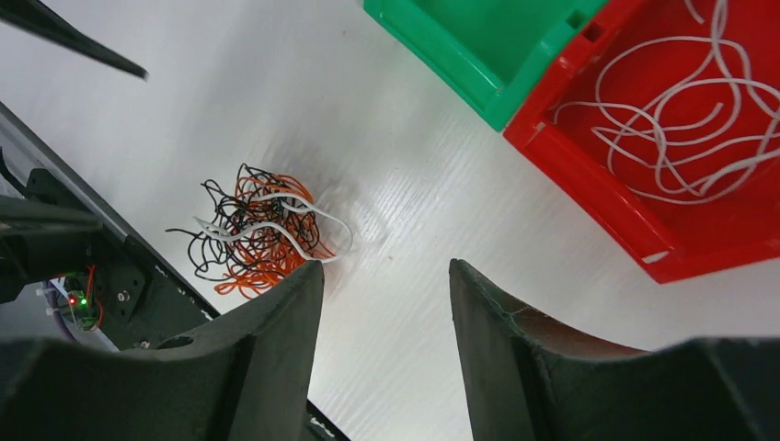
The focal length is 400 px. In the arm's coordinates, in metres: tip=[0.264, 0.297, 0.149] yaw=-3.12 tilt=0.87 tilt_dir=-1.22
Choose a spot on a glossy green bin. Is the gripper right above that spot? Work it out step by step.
Glossy green bin: pixel (488, 43)
Spot straight below the gripper: (458, 230)
Error right in the image ≈ 0.020 m
Error up in the image ≈ 0.124 m
Image right, in the arm's axes = (cos(yaw), sin(yaw)) = (cos(-3.12), sin(-3.12)) = (-1.000, -0.022)
Image up, in the arm's axes = (-sin(yaw), cos(yaw)) = (0.022, -1.000)
Move = error right · image right + error up · image up = 0.020 · (-1.000, -0.022) + 0.124 · (0.022, -1.000) = (-0.017, -0.124) m
Goal = tip + move = (0.264, 0.297) + (-0.017, -0.124) = (0.247, 0.173) m
Distance to move = √((-0.017)² + (-0.124)²) = 0.125 m
Lined up (within 0.02 m)? 0.125 ≥ 0.02, so no
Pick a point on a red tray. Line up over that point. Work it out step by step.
Red tray: pixel (686, 241)
Spot straight below the gripper: (458, 230)
Error right in the image ≈ 0.127 m
Error up in the image ≈ 0.002 m
Image right, in the arm's axes = (cos(yaw), sin(yaw)) = (cos(-3.12), sin(-3.12)) = (-1.000, -0.022)
Image up, in the arm's axes = (-sin(yaw), cos(yaw)) = (0.022, -1.000)
Move = error right · image right + error up · image up = 0.127 · (-1.000, -0.022) + 0.002 · (0.022, -1.000) = (-0.127, -0.005) m
Goal = tip + move = (0.264, 0.297) + (-0.127, -0.005) = (0.137, 0.292) m
Distance to move = √((-0.127)² + (-0.005)²) = 0.127 m
Lined up already (within 0.02 m)? 0.127 ≥ 0.02, so no
